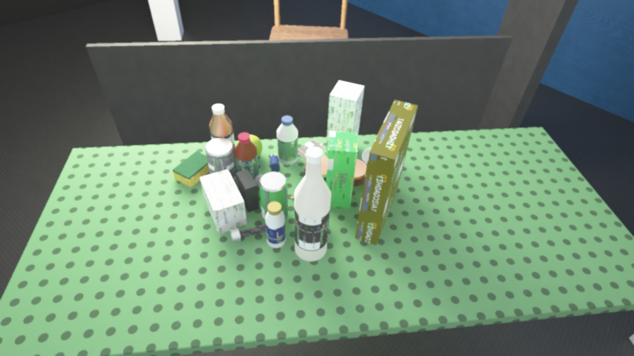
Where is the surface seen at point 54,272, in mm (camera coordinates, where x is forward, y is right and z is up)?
(905, -581, -209)

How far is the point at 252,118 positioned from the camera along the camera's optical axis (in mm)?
1628

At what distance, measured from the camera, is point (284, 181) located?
0.96 meters

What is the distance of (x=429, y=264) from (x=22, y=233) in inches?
70.69

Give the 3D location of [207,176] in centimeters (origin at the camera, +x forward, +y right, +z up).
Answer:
(101.5, -27.1, 0.3)

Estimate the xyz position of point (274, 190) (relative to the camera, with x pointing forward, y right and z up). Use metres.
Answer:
(0.942, -0.098, -0.028)

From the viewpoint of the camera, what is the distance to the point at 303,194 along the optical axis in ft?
2.67

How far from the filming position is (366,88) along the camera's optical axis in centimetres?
159.3

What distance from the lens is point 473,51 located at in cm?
153.4

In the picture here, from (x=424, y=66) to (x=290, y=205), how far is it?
841 mm

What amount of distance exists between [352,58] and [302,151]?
0.48 metres

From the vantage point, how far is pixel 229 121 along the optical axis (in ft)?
3.58

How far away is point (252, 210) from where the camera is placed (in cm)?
105.1

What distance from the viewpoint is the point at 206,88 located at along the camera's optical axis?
1.51 metres

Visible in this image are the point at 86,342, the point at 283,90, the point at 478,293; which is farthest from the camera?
the point at 283,90

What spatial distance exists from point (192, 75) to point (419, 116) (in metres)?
0.92

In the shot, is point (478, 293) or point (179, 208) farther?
point (179, 208)

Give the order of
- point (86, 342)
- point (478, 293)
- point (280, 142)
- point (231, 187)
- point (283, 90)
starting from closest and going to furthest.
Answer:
point (86, 342) < point (478, 293) < point (231, 187) < point (280, 142) < point (283, 90)

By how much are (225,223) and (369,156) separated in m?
0.39

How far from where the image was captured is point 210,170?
1.09 metres

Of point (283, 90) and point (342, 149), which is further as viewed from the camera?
point (283, 90)

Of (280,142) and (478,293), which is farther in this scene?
(280,142)

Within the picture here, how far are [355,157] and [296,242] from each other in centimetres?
23.6
